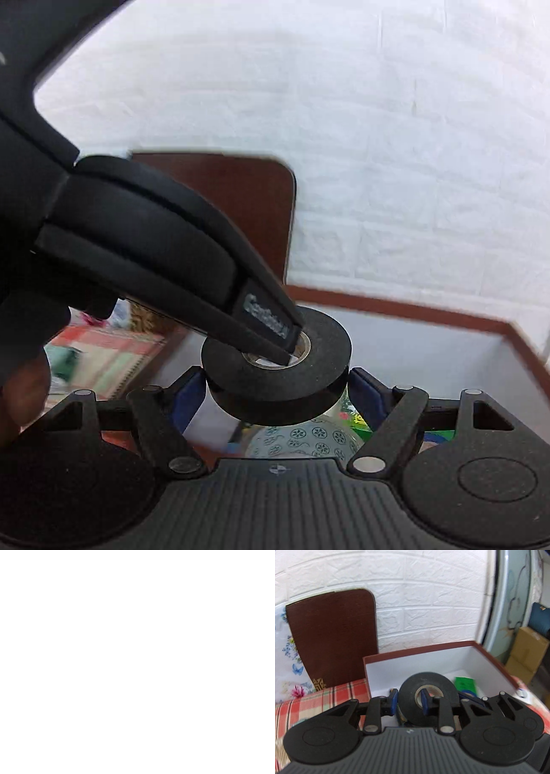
Q1. depth of the checked cloth @ column 350, row 693
A1. 11.7 inches.

Q2. please estimate depth for the white brick wall @ column 429, row 601
A2. 14.3 inches.

Q3. Can you tell how far the spot at column 494, row 691 is from the camera?
A3. 10.6 inches.

Q4. Distance from camera: which is greater, the spot at column 474, row 672 or the spot at column 300, row 634?
A4. The spot at column 474, row 672.

Q5. Give me the depth of the open cardboard box @ column 486, row 673.
A5. 11.4 inches.

Q6. Figure out the depth difference between the green packet @ column 464, row 684 and the closer spot at column 342, row 566
A6. 4.5 inches.

Q7. the depth at the spot at column 329, row 651?
A7. 10.5 inches.

